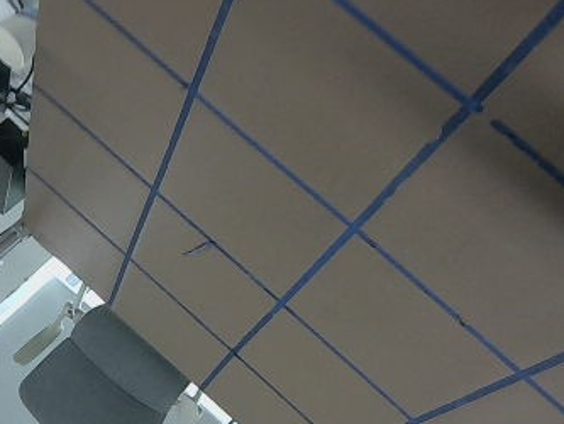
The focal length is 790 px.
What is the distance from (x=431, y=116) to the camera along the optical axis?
2.371ft

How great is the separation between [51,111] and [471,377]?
0.676 metres

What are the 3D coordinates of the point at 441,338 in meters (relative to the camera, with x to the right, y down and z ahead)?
(0.181, 0.145, 0.925)

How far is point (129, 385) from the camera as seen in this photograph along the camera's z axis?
236.3cm

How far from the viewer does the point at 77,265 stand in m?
1.458

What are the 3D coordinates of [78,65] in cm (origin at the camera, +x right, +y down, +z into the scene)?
(-26.1, -18.9, 100.5)

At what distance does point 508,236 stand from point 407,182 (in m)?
0.106

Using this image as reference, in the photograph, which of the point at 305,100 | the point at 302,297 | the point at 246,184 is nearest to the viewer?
the point at 305,100

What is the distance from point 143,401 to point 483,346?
167.8 cm

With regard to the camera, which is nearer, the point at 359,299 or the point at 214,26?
the point at 214,26

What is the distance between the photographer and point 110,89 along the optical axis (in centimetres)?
100.0

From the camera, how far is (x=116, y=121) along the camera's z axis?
104.0 centimetres

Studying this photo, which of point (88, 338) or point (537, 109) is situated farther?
point (88, 338)

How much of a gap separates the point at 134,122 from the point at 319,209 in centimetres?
28.1

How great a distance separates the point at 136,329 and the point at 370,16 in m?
0.958

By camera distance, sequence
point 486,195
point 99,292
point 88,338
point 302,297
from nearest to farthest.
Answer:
point 486,195 < point 302,297 < point 99,292 < point 88,338

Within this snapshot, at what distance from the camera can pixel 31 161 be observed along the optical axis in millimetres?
1280

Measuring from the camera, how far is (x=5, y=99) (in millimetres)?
1332

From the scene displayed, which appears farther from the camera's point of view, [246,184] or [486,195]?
[246,184]

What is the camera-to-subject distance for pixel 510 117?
675mm

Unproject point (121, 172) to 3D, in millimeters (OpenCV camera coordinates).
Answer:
(-230, -58, 1118)

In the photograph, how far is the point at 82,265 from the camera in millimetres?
1440

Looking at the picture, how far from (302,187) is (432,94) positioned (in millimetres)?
231
